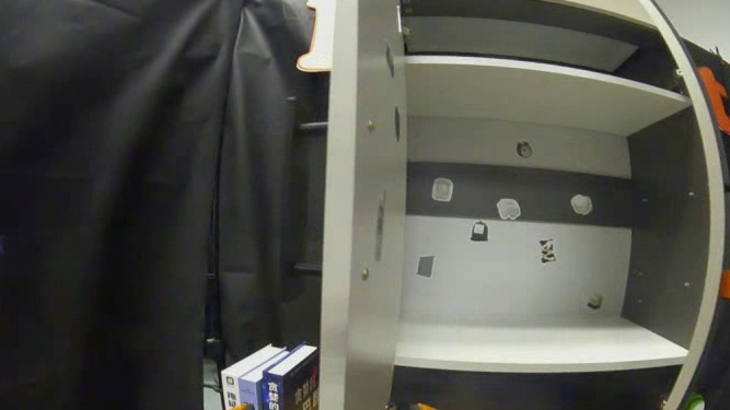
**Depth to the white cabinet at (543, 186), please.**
630 millimetres

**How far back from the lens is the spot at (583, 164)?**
618 millimetres

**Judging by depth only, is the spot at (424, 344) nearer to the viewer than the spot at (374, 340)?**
no

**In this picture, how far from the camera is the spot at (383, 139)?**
246 millimetres

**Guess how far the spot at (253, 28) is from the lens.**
850 millimetres

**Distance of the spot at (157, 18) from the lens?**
554 millimetres

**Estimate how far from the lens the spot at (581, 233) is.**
606 millimetres

